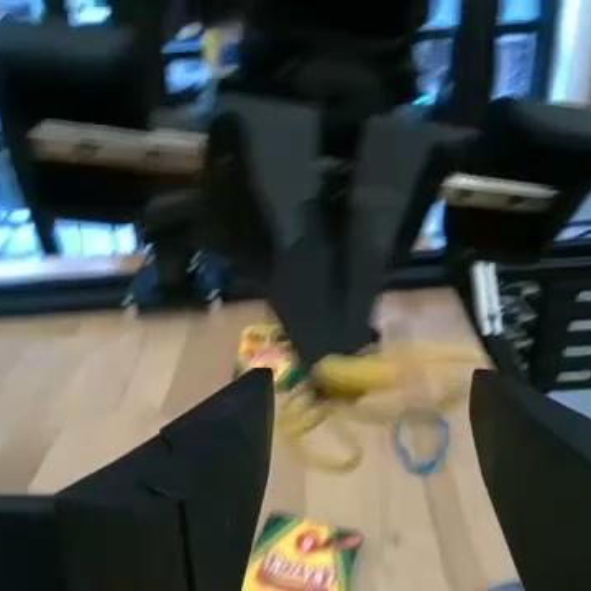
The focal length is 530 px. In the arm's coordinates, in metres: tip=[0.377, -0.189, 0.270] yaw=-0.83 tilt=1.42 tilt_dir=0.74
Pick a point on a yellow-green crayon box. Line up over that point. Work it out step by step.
Yellow-green crayon box: pixel (304, 555)
Spot straight below the gripper: below the image
Gap right in the image ~ -0.032 m
Gap up in the image ~ 0.151 m
Image right, in the arm's axes = (cos(yaw), sin(yaw)) = (cos(-0.83), sin(-0.83)) = (0.675, -0.738)
Image up, in the arm's axes = (-sin(yaw), cos(yaw)) = (0.738, 0.675)
Move = gap right * image right + gap up * image up = -0.032 * (0.675, -0.738) + 0.151 * (0.738, 0.675) = (0.090, 0.126) m
New position = tip + move = (0.377, -0.189) + (0.090, 0.126) = (0.467, -0.063) m
Length of the move = sqrt(0.090**2 + 0.126**2) = 0.155 m
Already lined up (within 0.02 m)? 0.155 >= 0.02, so no
